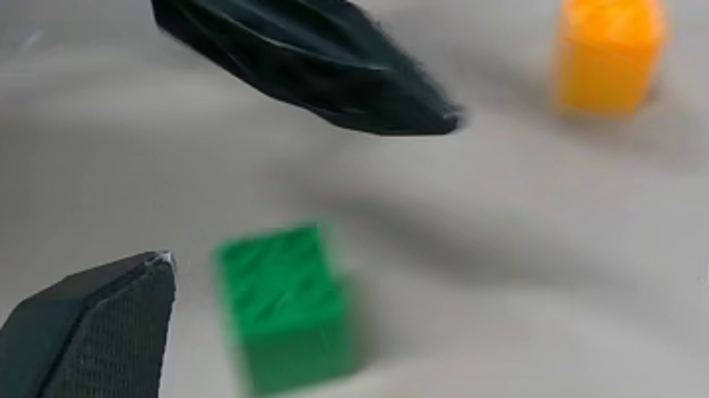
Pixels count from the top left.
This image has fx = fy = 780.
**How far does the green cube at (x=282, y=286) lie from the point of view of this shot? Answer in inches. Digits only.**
7.5

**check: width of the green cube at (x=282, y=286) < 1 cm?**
nope

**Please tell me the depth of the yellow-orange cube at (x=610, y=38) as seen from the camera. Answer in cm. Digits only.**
25.4

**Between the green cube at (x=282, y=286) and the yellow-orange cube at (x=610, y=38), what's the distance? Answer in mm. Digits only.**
140

